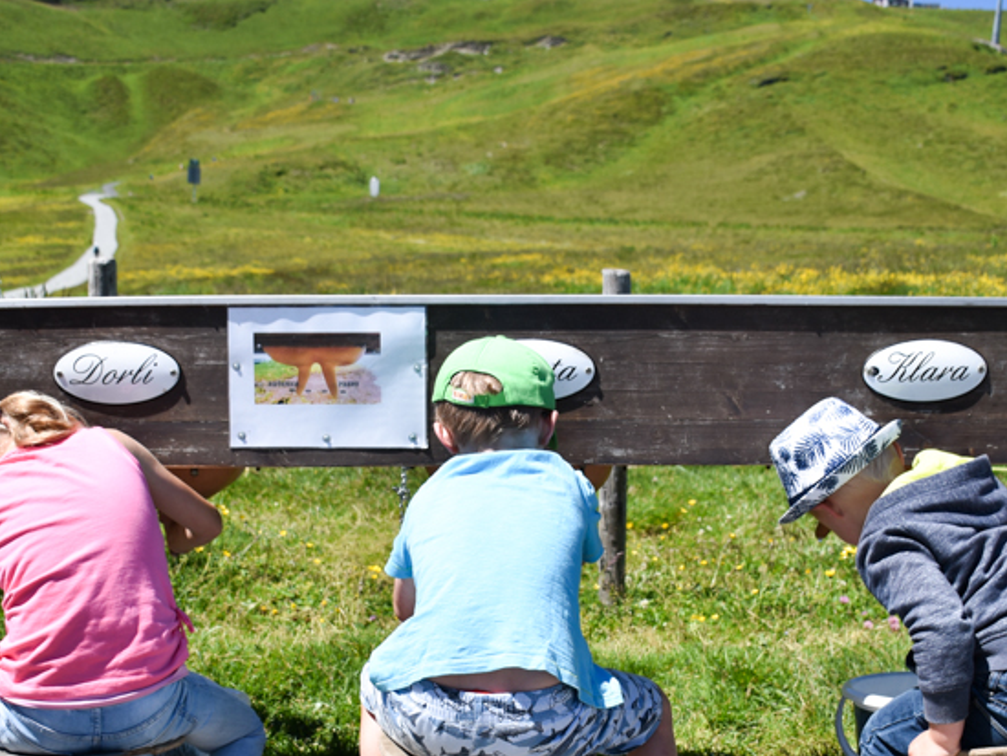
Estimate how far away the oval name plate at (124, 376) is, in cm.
303.3
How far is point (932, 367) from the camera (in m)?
3.03
